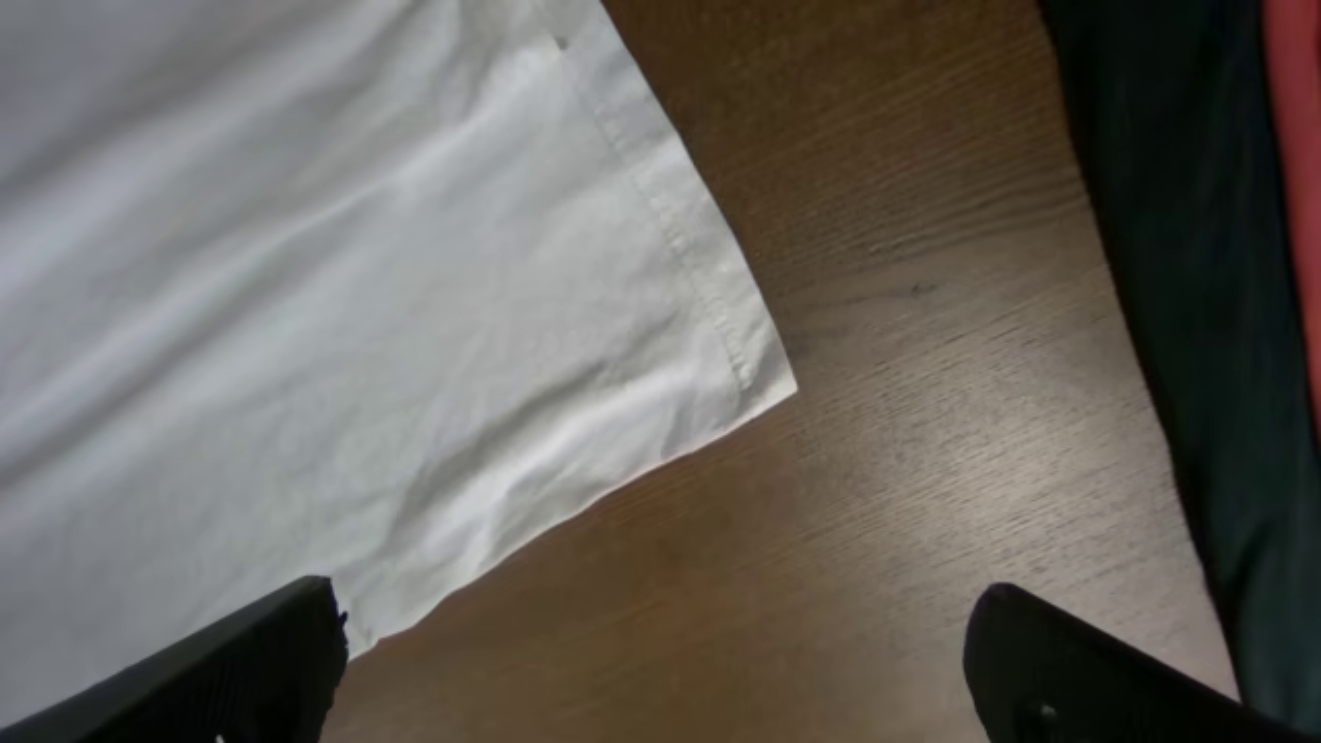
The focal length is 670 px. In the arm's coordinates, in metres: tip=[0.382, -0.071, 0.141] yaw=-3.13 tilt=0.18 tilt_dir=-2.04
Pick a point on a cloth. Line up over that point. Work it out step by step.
Cloth: at (382, 310)
Going straight down, the gripper lands at: (621, 355)
Error right in the picture ≈ -0.082 m
Error up in the picture ≈ 0.017 m
Picture right, in the arm's axes = (cos(yaw), sin(yaw)) = (cos(-3.13), sin(-3.13)) = (-1.000, -0.012)
Picture up, in the arm's axes = (-sin(yaw), cos(yaw)) = (0.012, -1.000)
Move = error right · picture right + error up · picture up = -0.082 · (-1.000, -0.012) + 0.017 · (0.012, -1.000) = (0.082, -0.016) m
Target = tip + move = (0.382, -0.071) + (0.082, -0.016) = (0.464, -0.087) m
Distance to move = √(0.082² + (-0.016)²) = 0.084 m
Lined up before the move (within 0.02 m)? 0.084 ≥ 0.02, so no
